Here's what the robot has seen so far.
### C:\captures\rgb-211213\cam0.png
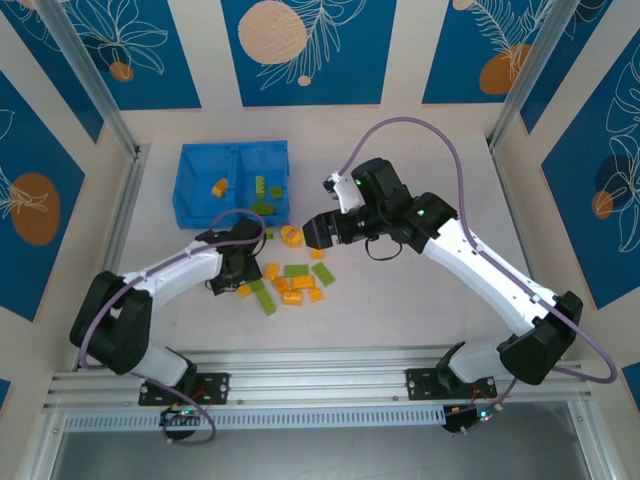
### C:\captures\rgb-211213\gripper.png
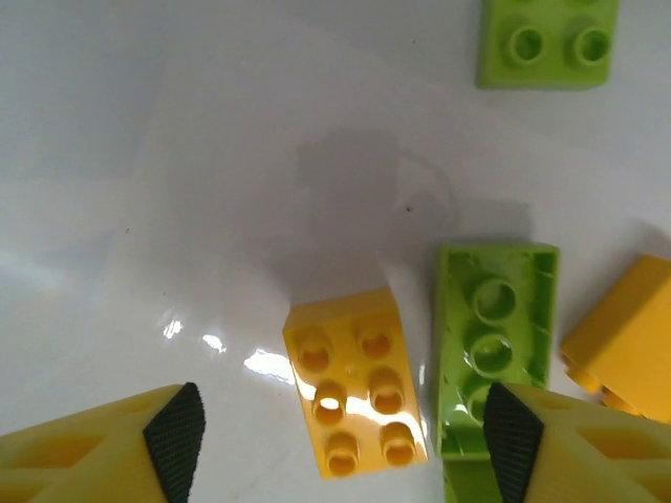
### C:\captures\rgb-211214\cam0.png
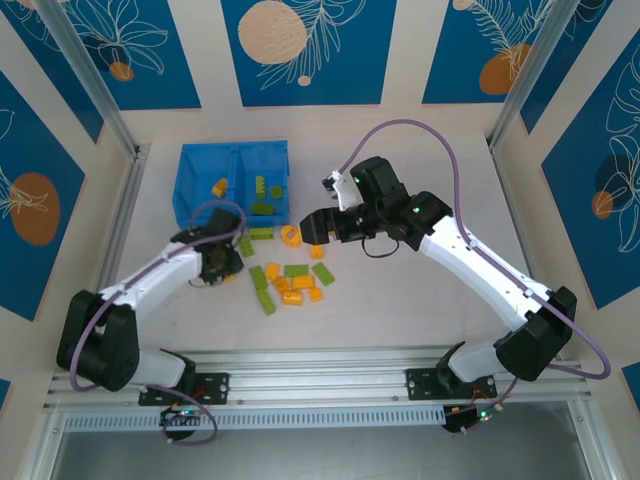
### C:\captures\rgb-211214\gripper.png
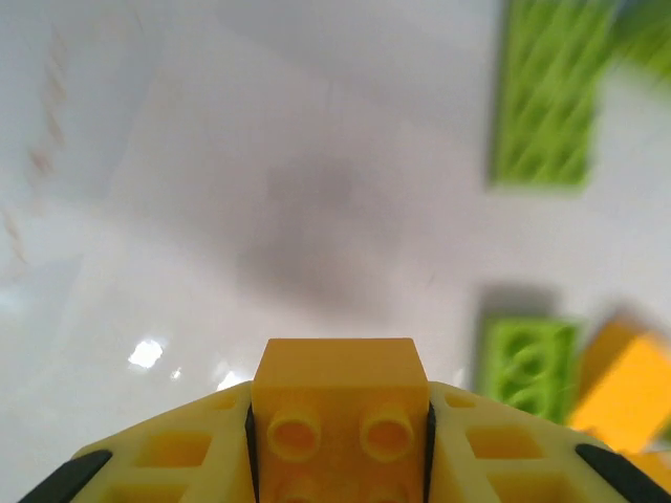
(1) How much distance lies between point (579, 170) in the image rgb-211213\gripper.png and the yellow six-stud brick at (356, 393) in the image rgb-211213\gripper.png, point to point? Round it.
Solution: 9 cm
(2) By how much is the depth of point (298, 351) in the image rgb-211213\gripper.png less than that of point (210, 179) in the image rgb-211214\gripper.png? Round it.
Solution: 3 cm
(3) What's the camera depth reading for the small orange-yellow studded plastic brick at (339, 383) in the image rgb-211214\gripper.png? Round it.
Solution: 7 cm
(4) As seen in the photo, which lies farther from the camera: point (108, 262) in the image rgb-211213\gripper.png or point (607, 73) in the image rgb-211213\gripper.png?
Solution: Point (108, 262) in the image rgb-211213\gripper.png
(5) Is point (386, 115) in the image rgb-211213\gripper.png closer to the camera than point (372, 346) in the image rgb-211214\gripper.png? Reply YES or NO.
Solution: NO
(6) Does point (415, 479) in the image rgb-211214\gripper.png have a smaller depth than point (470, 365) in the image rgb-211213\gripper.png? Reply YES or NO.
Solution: YES
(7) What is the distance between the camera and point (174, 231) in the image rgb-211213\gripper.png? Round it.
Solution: 12 cm
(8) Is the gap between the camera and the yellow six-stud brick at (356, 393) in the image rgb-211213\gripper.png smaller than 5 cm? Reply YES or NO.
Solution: NO
